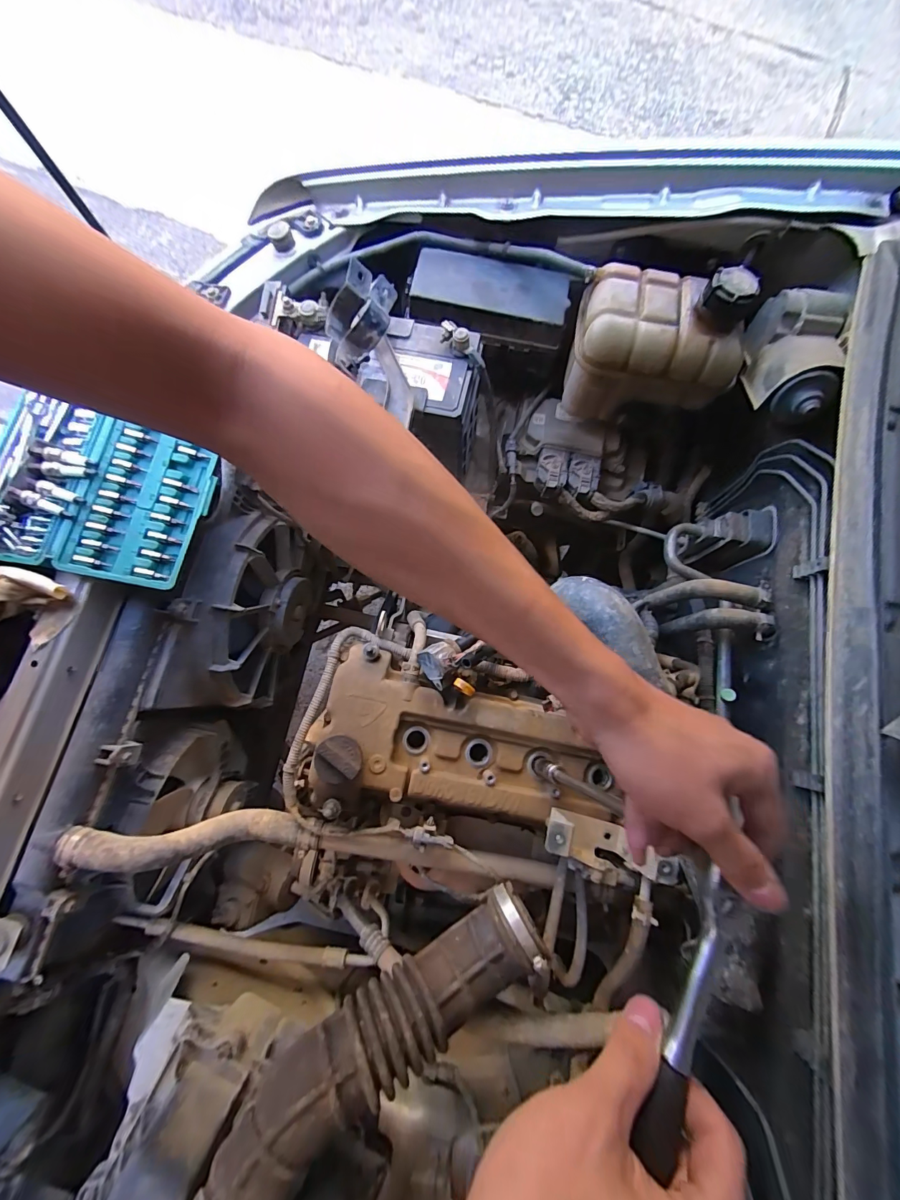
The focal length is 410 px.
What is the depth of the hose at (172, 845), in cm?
47.5
